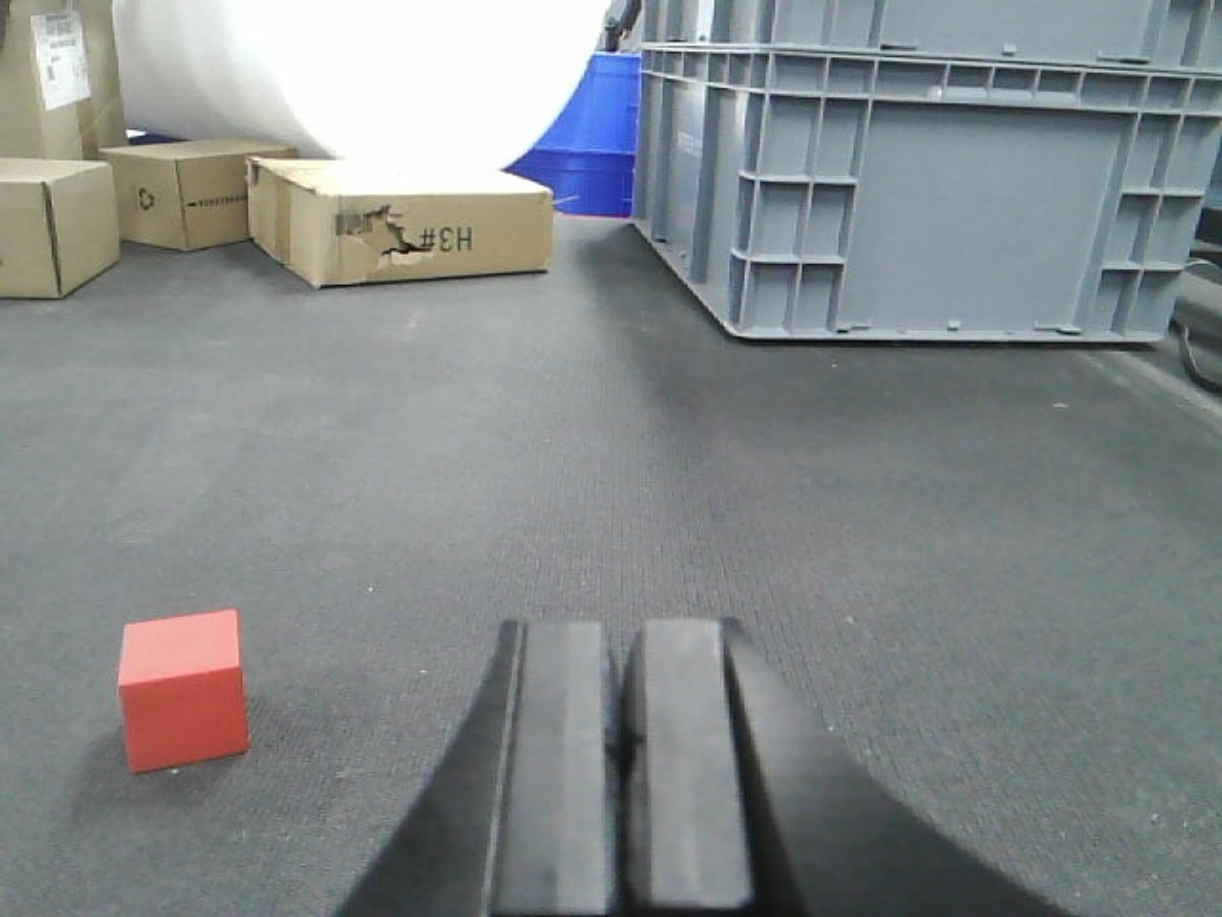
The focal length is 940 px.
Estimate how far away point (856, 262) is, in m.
0.759
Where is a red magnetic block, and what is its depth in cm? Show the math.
Location: (180, 663)
Edges: (174, 618), (192, 760)
Size in pixels = sqrt((192 - 174)**2 + (760 - 618)**2) = 143 px
Physical size ~ 4.8 cm
Distance = focal length * physical size / size in pixels = 940 * 4.8 / 143 = 31.6 cm
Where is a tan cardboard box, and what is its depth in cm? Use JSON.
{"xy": [58, 205], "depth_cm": 78.5}
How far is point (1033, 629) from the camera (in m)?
0.414
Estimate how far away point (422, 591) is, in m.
0.421
